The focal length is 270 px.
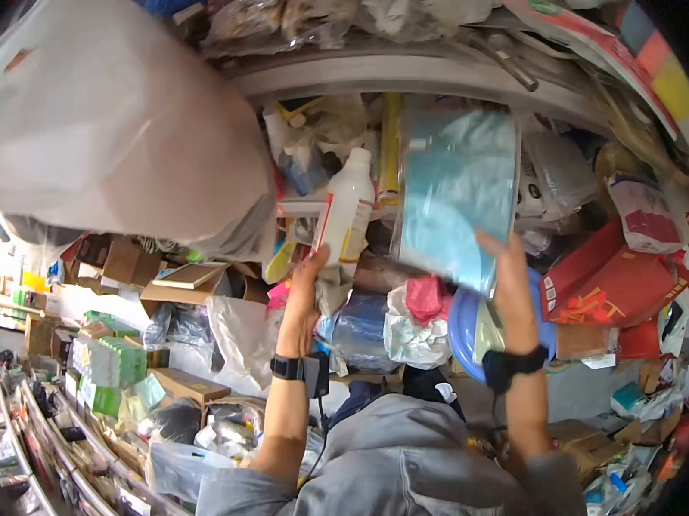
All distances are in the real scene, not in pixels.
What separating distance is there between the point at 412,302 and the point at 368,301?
0.285 meters

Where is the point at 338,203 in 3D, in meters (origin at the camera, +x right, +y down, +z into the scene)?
(-0.007, -0.073, 0.349)

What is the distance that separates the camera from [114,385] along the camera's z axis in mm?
1033

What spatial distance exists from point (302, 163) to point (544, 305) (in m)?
0.681

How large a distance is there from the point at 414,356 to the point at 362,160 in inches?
26.26

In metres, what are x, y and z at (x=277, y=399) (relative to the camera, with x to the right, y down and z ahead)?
(-0.100, 0.216, 0.351)

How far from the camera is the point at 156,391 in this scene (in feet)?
3.930

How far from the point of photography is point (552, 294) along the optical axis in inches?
21.31

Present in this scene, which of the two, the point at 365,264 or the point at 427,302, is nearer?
the point at 427,302

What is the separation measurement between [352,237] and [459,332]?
45.2 cm

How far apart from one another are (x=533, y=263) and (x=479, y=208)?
1.821 ft

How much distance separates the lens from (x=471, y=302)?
2.079ft

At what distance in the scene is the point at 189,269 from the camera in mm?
1038

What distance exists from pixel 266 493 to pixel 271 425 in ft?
0.531

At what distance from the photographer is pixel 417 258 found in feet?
1.266

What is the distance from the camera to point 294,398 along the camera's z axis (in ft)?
1.164

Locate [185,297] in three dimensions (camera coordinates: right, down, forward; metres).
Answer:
(-0.584, 0.143, 0.845)

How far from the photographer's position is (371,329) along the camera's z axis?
0.943 metres

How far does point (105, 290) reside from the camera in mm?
1610
